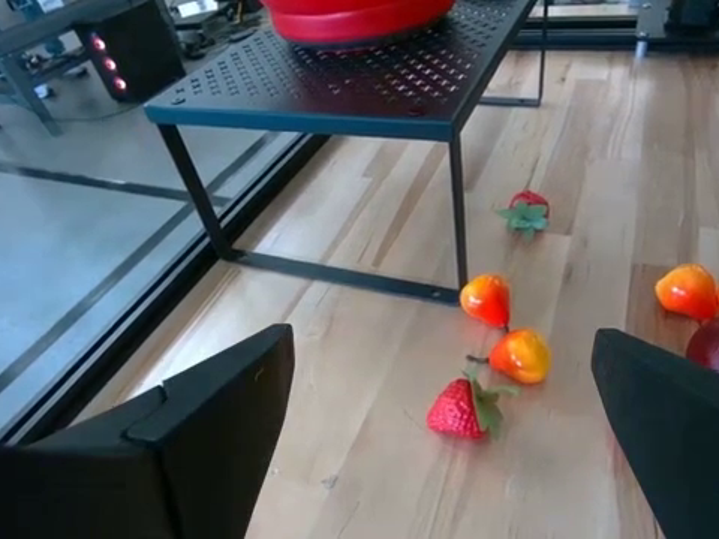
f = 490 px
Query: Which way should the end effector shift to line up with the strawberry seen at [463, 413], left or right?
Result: right
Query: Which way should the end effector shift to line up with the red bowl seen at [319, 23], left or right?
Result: left
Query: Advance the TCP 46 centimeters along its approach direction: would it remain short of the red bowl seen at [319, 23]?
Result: no
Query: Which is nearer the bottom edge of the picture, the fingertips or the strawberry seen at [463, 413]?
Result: the strawberry seen at [463, 413]
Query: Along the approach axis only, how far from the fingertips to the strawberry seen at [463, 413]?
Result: 117 millimeters
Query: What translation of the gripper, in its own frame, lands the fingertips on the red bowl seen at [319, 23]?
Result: 68 millimeters left, 103 millimeters up, 264 millimeters forward
